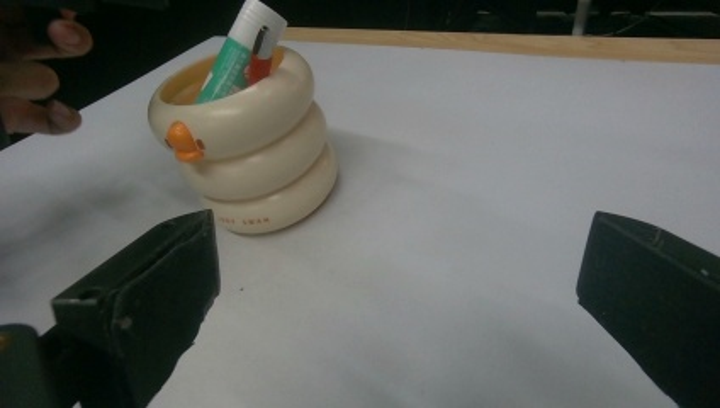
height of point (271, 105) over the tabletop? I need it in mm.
89
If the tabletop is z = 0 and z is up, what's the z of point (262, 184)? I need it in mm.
47
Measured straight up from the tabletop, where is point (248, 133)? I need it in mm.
81
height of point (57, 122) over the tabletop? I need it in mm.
99
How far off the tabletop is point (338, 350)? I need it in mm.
0
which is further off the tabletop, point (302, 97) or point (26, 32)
point (26, 32)
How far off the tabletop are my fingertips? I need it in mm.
96
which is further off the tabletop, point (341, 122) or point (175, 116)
point (175, 116)
